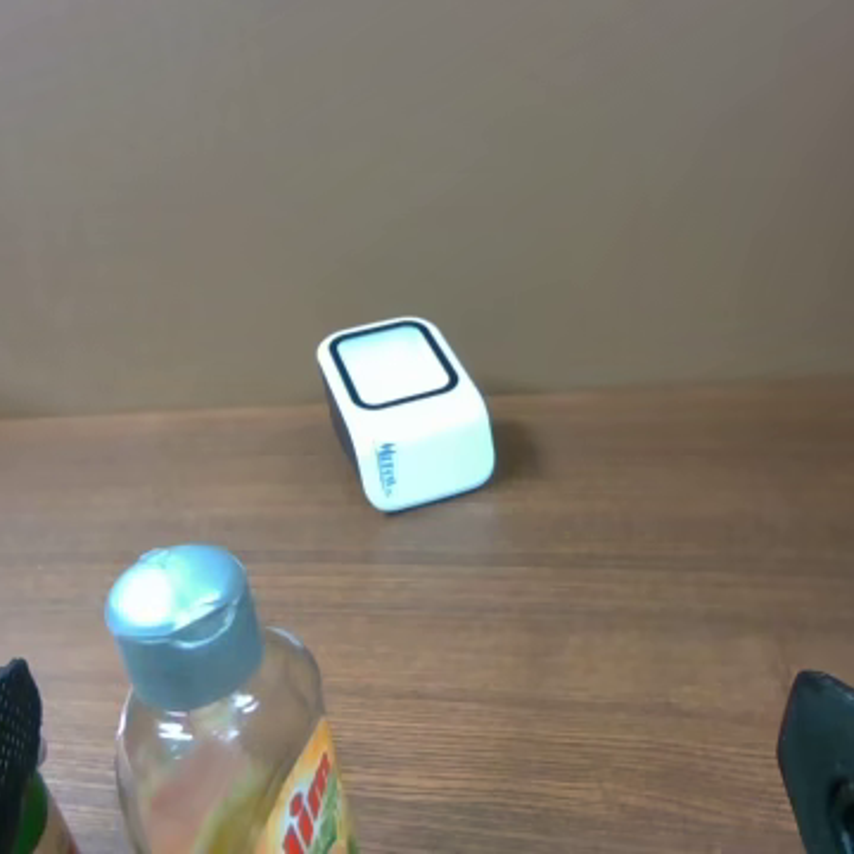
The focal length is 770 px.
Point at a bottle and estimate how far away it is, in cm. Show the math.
Pixel: (231, 786)
Endpoints: (124, 710), (320, 695)
Size in the image = √((320 - 124)² + (710 - 695)²) = 197 px
True size ≈ 4.9 cm
Distance = focal length × true size / size in the image = 770 × 4.9 / 197 = 19.2 cm
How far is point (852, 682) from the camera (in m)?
0.324
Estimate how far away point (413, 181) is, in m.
0.569
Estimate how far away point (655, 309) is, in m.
0.583
